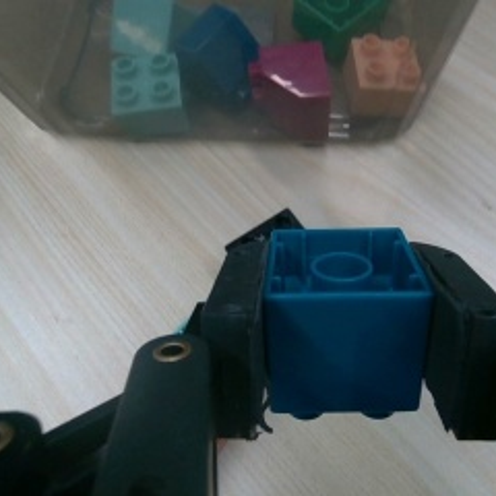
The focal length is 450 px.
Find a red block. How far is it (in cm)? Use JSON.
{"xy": [290, 83], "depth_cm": 18.3}
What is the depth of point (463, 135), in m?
0.228
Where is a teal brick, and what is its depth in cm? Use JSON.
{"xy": [145, 85], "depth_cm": 18.3}
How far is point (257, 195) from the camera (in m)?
0.214
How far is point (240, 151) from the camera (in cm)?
22.3
